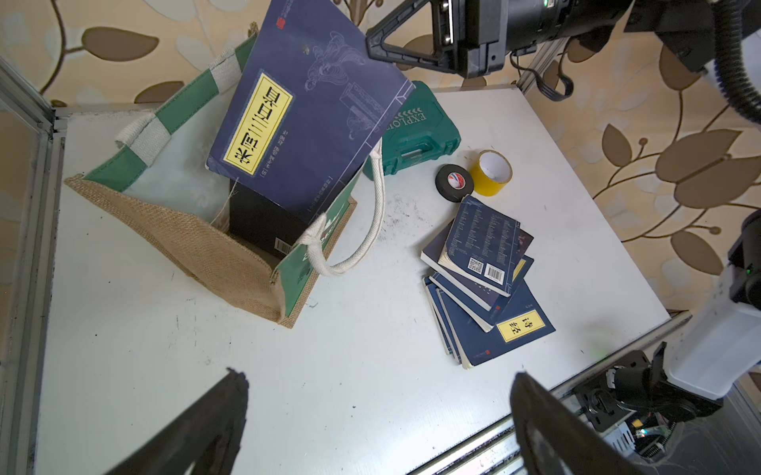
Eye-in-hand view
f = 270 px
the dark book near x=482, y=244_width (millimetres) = 136
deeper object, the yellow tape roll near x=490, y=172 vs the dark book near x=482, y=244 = yellow tape roll
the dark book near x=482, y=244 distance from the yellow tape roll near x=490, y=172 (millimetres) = 199
